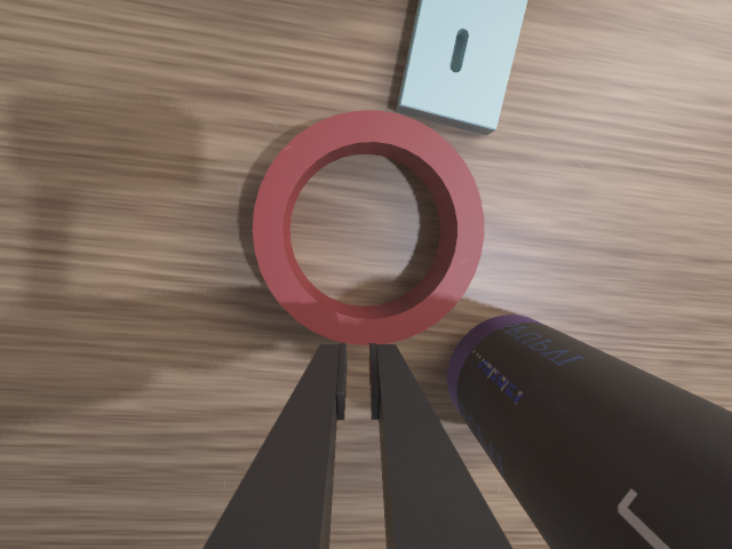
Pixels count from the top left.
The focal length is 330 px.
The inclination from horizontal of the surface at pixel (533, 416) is 90 degrees.
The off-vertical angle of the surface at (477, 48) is 90 degrees.
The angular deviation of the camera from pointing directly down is 10 degrees.
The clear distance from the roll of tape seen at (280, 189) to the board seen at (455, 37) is 0.01 m.
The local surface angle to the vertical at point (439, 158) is 90 degrees.
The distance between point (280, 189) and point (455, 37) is 0.10 m.
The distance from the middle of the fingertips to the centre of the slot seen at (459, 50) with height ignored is 0.13 m.
